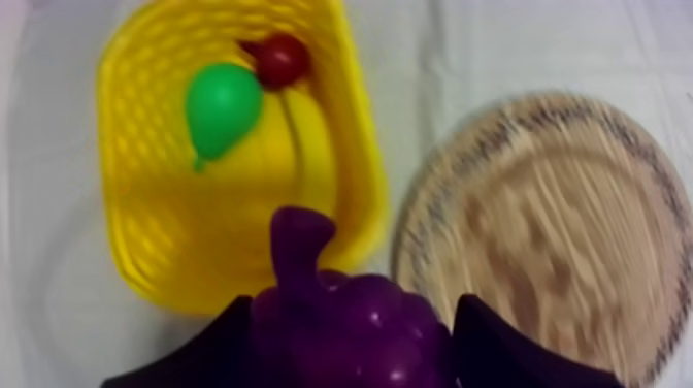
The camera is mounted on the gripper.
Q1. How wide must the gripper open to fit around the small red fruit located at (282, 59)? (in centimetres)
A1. It's about 4.9 cm across.

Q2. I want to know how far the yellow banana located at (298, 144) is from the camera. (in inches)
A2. The camera is 13.9 in from the yellow banana located at (298, 144).

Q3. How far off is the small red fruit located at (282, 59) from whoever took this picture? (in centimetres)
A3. The camera is 33.4 cm from the small red fruit located at (282, 59).

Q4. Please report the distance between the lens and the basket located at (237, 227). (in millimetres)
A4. The basket located at (237, 227) sits about 351 mm away.

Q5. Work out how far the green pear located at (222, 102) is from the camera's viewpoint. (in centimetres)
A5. 31.9 cm or so.

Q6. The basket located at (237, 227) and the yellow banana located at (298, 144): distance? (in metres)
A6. ~0.092 m

